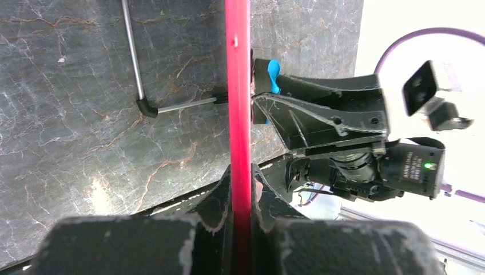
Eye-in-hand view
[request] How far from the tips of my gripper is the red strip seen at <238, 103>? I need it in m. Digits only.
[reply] 0.084
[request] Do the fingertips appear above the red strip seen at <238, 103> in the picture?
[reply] no
